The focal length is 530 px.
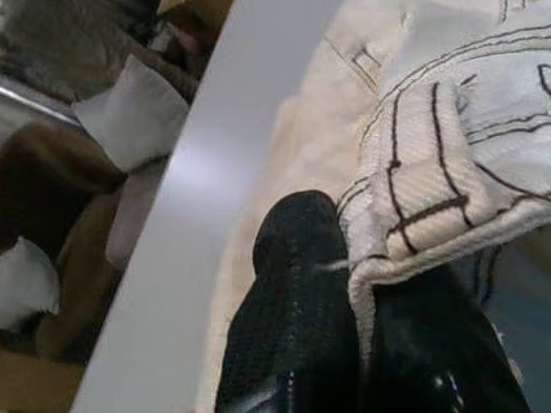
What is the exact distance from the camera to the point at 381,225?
65mm

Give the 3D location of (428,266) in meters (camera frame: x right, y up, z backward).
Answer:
(0.018, -0.007, -0.061)

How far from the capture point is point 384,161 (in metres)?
0.073

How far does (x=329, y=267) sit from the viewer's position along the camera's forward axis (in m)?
0.064

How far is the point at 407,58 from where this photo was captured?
17.0 cm

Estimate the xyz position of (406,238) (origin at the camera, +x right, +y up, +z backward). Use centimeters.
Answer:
(1.5, -0.4, -6.2)

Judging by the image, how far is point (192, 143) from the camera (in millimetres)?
537

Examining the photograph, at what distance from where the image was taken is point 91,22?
46.06 inches

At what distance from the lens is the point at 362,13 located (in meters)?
0.205

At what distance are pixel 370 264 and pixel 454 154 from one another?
0.018m

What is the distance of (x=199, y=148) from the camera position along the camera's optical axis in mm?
517

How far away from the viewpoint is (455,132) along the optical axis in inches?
2.74

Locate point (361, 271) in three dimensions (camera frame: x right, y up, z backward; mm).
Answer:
(10, -8, -62)

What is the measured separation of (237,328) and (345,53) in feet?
0.527
